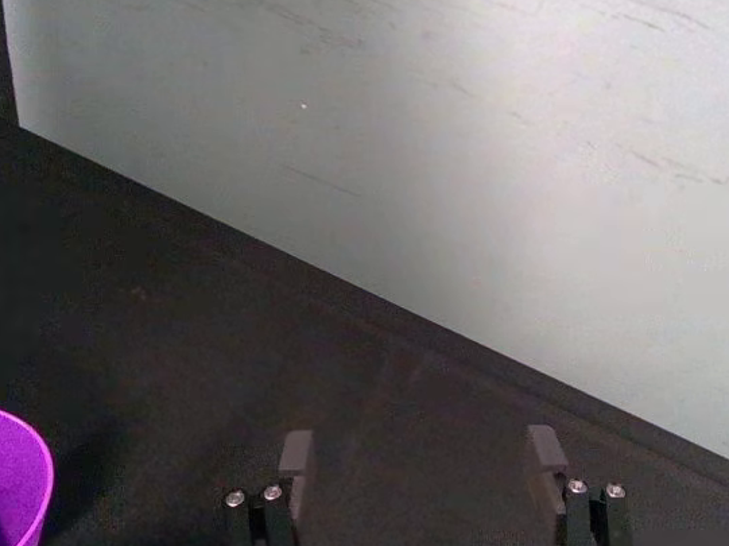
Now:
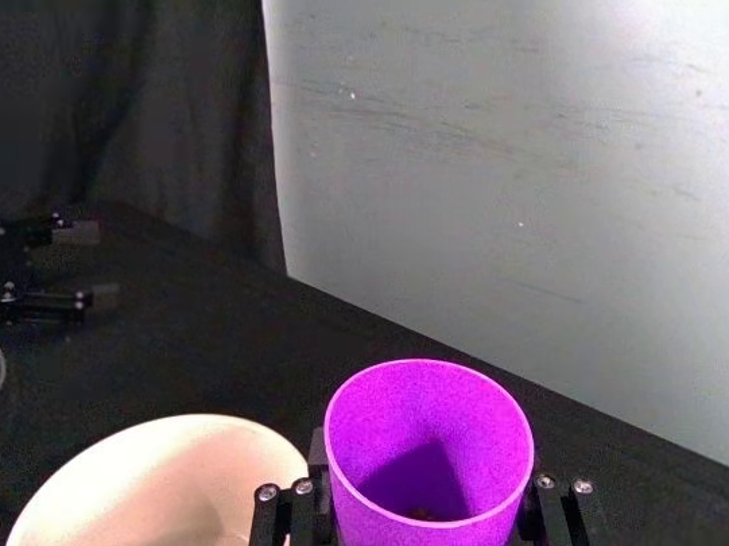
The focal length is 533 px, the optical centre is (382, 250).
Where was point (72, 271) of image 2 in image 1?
out of view
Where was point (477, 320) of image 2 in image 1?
[251, 209]
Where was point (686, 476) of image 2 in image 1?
[417, 340]
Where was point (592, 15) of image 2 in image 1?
out of view
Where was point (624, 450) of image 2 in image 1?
[363, 317]
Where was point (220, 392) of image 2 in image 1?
out of view
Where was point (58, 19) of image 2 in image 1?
out of view
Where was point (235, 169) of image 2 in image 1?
out of view
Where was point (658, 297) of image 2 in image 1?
[427, 193]
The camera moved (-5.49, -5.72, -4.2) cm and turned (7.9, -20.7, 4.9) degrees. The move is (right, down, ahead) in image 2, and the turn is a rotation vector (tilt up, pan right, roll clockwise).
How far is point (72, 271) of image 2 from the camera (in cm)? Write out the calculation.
Match in image 1: out of view, so can't triangulate
Estimated depth ≈ 61.7 cm
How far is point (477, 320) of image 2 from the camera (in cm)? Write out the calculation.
Match in image 1: (251, 209)
Lens distortion: small
With the camera's turn undone = (251, 209) rotated by (-7.9, 20.7, -4.9) degrees = (447, 286)
Disparity in y = 286 - 320 = -34 px
Pixels from centre = 286 - 250 = 36 px
Depth = (focal length * move down - pixels from centre * move ahead) / disparity = (533 * (-5.72) - 36 * (-4.2)) / (-34) = (-3048.76 - (-151.2)) / (-34) = -2897.56 / (-34) = 85.2 cm
